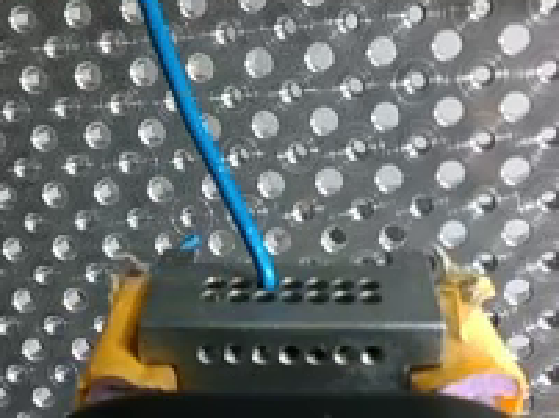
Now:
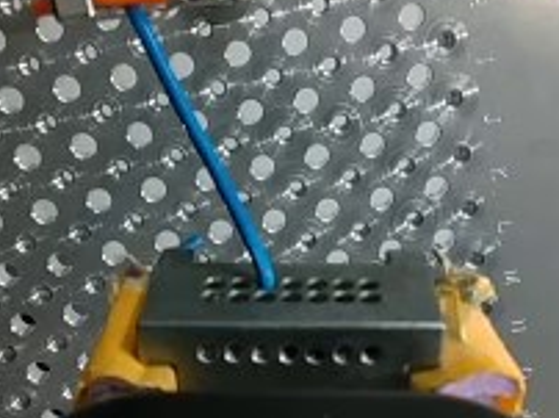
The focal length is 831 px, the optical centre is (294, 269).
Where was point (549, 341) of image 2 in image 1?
out of view
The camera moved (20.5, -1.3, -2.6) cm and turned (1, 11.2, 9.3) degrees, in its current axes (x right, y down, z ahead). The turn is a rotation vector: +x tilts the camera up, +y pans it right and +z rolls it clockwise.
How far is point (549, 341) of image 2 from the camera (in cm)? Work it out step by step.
Same point in image 1: out of view, so can't triangulate
Depth ≈ 34.7 cm
